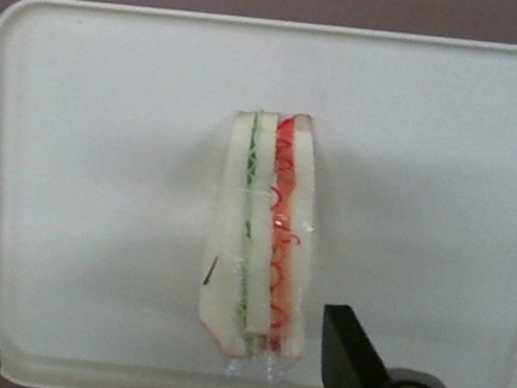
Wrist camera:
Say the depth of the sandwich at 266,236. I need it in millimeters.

333 mm

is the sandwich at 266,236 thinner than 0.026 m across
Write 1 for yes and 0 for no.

0

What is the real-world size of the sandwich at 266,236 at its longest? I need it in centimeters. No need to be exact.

15 cm

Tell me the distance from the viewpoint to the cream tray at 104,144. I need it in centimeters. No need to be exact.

36 cm

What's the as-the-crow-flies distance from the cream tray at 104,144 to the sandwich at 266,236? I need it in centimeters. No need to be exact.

12 cm

